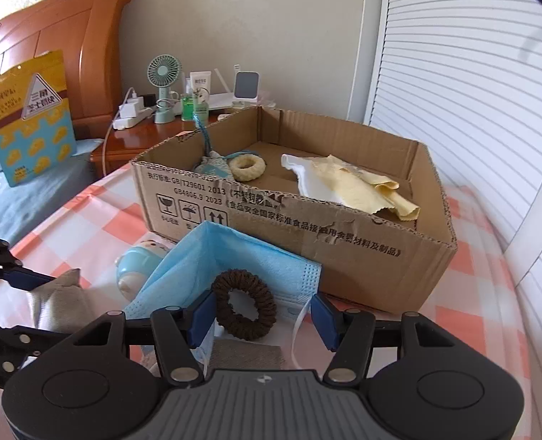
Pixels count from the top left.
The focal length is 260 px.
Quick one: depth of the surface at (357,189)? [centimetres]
26.6cm
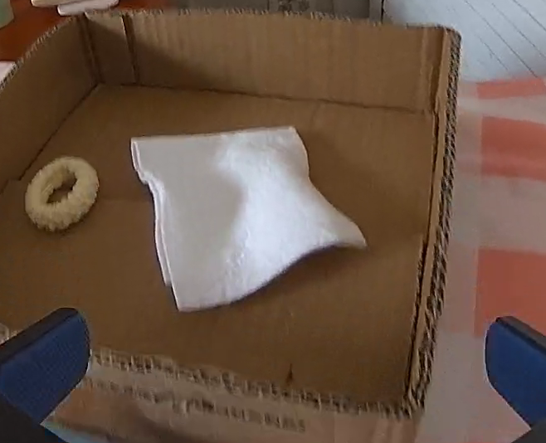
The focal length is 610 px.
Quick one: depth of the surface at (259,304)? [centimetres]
28.6cm
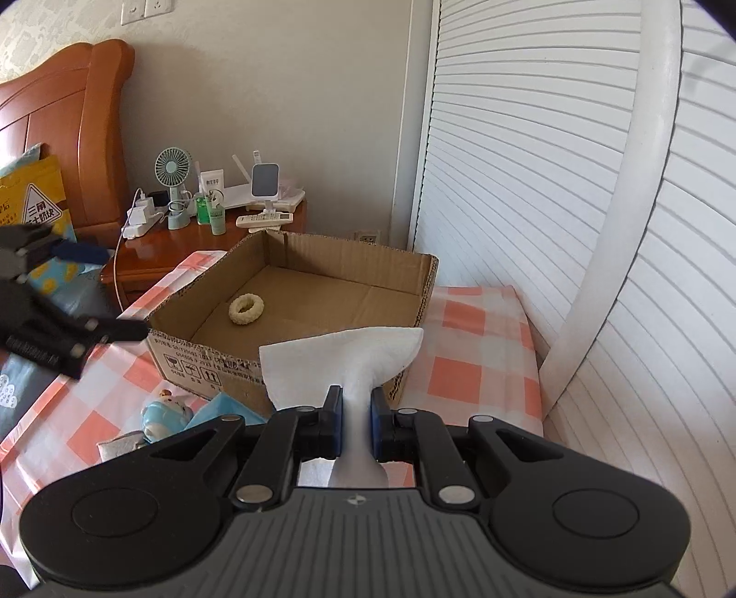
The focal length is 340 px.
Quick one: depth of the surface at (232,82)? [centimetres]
74.9cm
